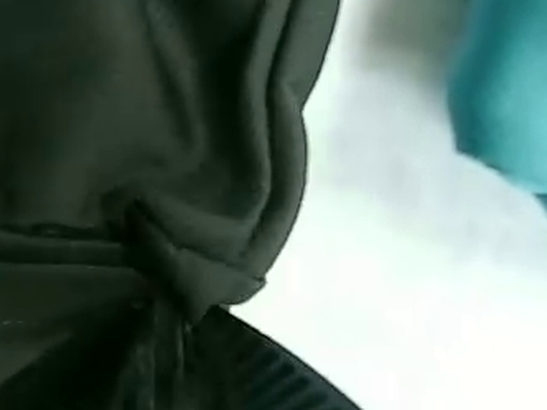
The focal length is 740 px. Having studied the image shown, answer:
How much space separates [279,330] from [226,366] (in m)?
0.020

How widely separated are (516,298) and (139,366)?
0.219ft

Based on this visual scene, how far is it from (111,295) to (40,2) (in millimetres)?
48

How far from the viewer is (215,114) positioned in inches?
4.54

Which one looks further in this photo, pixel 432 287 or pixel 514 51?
pixel 432 287

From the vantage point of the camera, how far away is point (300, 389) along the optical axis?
107 millimetres

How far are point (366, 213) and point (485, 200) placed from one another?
2.0 centimetres

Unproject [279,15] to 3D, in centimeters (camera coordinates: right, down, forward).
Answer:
(0.1, -2.8, 11.0)

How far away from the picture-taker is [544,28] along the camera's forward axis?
95 millimetres

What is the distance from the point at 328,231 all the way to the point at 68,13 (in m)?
0.055

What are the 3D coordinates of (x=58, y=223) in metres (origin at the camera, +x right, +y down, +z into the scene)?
(-0.035, 0.003, 0.118)

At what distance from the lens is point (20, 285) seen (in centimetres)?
12.1

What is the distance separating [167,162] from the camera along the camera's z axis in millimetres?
117

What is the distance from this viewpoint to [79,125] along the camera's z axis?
11.2cm

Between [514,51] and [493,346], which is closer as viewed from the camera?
[514,51]

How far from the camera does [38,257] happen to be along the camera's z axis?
120 millimetres

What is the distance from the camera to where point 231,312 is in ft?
0.417

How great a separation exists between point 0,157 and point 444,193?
73 millimetres

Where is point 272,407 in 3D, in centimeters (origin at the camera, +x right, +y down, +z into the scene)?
(0.0, 2.8, 10.3)

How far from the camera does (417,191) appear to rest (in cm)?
12.7

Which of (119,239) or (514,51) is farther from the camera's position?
(119,239)
